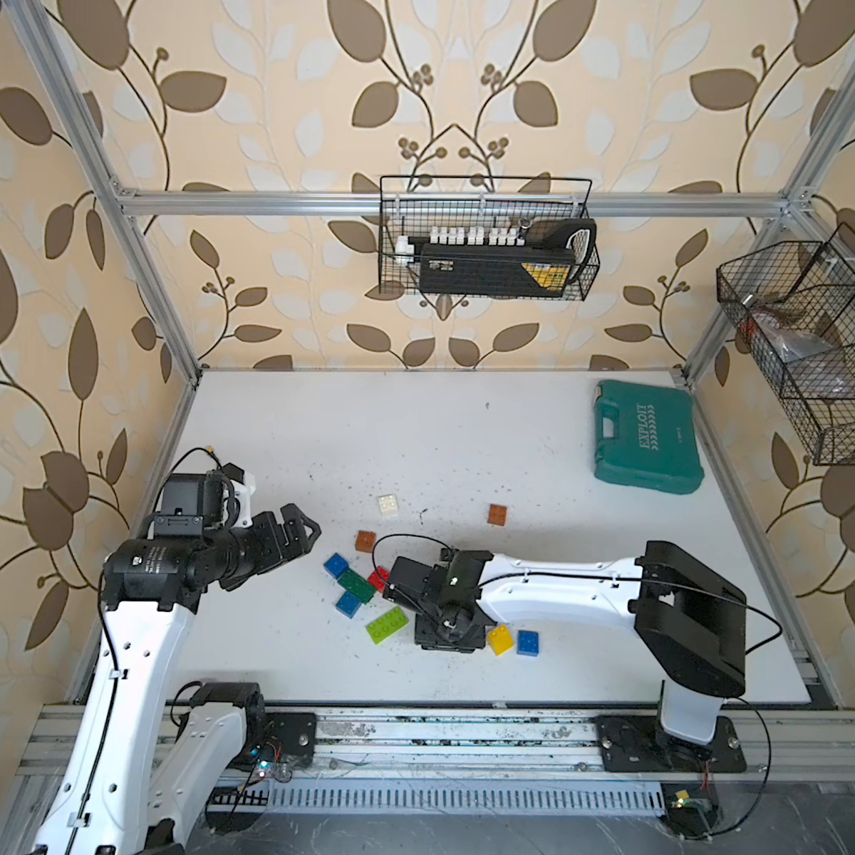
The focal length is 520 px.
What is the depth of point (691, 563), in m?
0.494
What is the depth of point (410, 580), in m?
0.666
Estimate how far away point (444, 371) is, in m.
1.261
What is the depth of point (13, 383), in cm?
72.1
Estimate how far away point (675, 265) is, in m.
1.044
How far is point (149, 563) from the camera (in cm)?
47.7
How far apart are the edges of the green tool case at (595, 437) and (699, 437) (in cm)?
20.8
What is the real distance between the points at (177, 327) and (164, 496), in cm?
72.6
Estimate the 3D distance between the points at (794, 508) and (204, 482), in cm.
99.9
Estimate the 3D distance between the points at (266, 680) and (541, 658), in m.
0.434
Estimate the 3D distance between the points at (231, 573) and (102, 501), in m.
0.481
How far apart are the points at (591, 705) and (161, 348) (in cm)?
107.6
